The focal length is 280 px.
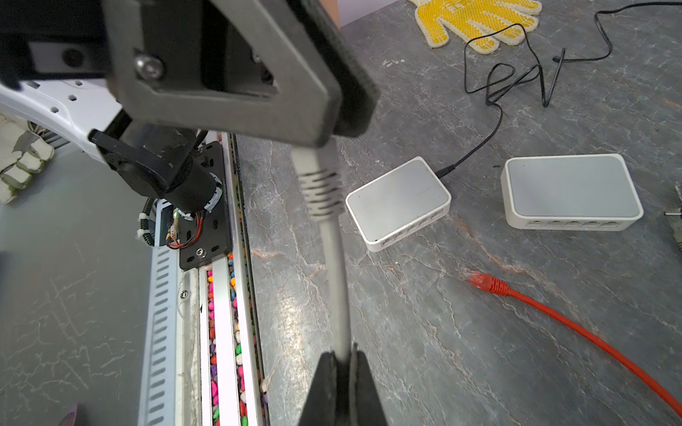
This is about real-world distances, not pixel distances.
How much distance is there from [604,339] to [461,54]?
0.380 m

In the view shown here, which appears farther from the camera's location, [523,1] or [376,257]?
[523,1]

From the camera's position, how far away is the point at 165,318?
34.4 cm

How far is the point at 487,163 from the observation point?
1.098ft

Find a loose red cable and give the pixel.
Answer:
[584, 331]

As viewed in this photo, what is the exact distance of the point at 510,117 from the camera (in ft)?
1.166

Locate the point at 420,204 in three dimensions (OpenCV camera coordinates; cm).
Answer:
(8.7, -0.9, 30.8)

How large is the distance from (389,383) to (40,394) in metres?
0.414

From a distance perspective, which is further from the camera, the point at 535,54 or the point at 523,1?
the point at 523,1

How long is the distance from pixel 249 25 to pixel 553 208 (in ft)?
1.004

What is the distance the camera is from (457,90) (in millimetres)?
396

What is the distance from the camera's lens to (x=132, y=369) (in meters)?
0.325

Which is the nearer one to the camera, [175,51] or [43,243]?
[175,51]

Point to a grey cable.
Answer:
(336, 279)

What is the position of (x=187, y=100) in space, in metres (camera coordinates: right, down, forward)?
(-0.046, -0.032, 0.084)

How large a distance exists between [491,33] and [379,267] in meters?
0.380

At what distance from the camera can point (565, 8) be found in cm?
41.9

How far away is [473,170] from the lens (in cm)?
33.6

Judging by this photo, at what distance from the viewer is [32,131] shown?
2.041ft
